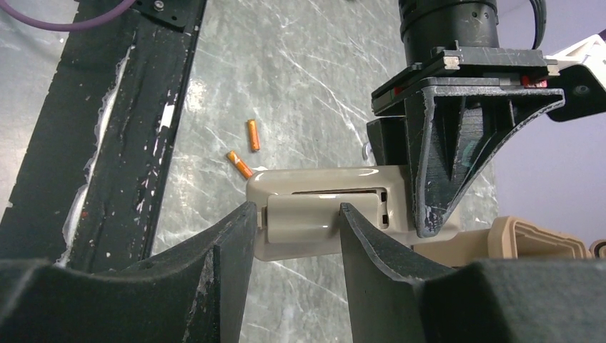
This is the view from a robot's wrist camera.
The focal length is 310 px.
Determine if the orange battery at (253, 133) is positioned left of the end effector. Write 1 for yes and 0 for no.
=> 1
Project the fingertip-to-orange battery at (253, 133) vector onto the approach axis: how long is it (mm)?
=> 224 mm
